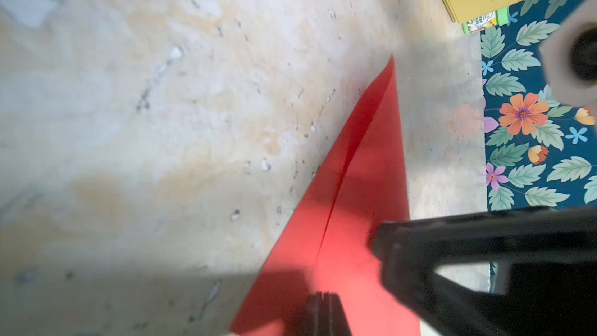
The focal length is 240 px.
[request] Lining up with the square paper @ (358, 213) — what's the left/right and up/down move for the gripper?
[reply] right 0.015 m; up 0.016 m
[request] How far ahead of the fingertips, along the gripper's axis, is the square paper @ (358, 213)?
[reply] ~0.034 m
